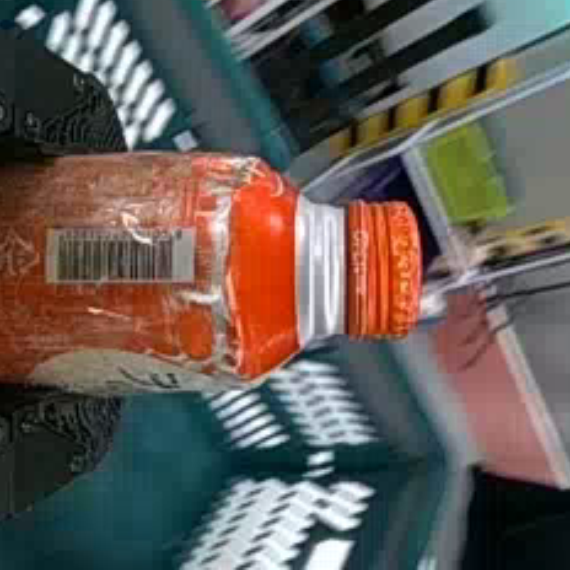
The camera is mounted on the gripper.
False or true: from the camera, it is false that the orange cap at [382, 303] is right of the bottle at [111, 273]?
False.
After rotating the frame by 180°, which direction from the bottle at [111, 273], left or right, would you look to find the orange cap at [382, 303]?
Left.
